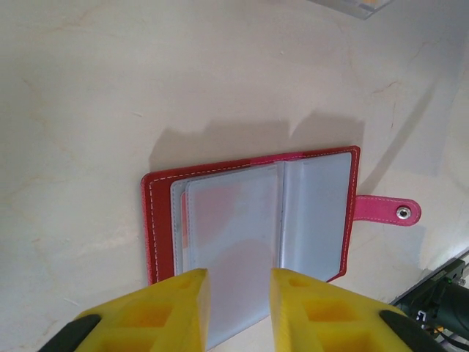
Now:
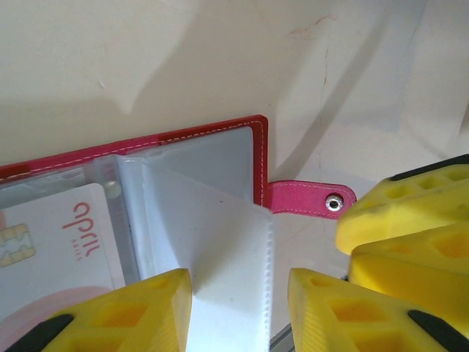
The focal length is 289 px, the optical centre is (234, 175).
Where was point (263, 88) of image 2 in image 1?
[356, 128]
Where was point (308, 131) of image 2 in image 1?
[380, 162]
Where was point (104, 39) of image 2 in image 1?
[287, 96]
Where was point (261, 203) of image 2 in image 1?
[350, 209]
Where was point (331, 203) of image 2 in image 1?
[401, 213]
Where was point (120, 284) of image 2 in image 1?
[273, 245]
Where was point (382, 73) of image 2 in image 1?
[431, 123]
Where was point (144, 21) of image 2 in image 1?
[305, 87]
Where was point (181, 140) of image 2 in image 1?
[314, 156]
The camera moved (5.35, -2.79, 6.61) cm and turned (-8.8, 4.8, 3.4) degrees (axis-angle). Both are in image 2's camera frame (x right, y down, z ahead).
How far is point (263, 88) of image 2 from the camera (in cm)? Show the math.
Match in image 1: (356, 128)
Lens distortion: small
Without the rotation = (356, 128) rotated by (8.8, -4.8, -3.4) degrees = (328, 77)
Parallax in x = 328 - 263 = 65 px
Pixels from centre = 328 - 234 = 94 px
Depth = (focal length * move right - pixels from centre * move ahead) / parallax = (289 * 5.35 - 94 * 6.61) / 65 = (1546.15 - 621.34) / 65 = 924.81 / 65 = 14.2 cm
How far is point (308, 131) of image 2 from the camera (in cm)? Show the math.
Match in image 1: (380, 162)
Lens distortion: small
Without the rotation = (380, 162) rotated by (8.8, -4.8, -3.4) degrees = (351, 110)
Parallax in x = 351 - 308 = 43 px
Pixels from centre = 351 - 234 = 117 px
Depth = (focal length * move right - pixels from centre * move ahead) / parallax = (289 * 5.35 - 117 * 6.61) / 43 = (1546.15 - 773.37) / 43 = 772.78 / 43 = 18.0 cm
